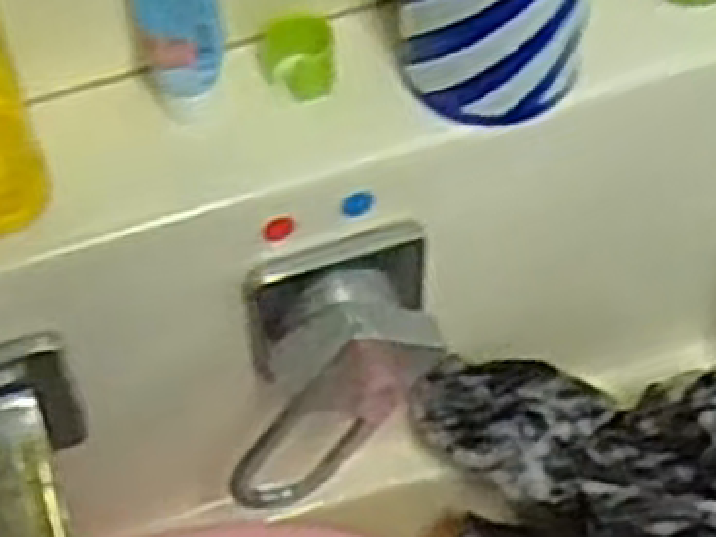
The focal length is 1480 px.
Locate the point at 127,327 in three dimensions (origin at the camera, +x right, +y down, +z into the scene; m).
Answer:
(-0.086, 0.022, 0.545)

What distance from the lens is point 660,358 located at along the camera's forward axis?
24.50 inches

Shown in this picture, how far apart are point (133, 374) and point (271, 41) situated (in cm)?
15.4

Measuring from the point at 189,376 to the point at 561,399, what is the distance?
137 millimetres

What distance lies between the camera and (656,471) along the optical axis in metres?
0.527

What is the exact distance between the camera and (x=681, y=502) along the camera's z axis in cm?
48.8

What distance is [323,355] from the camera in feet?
1.519

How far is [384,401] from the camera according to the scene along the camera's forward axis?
0.576 m

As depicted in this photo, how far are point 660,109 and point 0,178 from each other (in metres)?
0.293

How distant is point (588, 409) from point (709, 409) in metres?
0.044

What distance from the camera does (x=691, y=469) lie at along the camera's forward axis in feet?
1.707

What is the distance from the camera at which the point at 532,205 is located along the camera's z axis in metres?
0.638

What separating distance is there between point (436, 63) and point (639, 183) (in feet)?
0.665

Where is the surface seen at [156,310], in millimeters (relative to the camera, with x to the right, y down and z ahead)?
(-75, 15, 547)

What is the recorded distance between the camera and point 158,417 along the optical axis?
55.4cm

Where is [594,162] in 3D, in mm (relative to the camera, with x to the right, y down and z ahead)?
(97, -43, 626)

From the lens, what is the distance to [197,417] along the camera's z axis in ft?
1.827
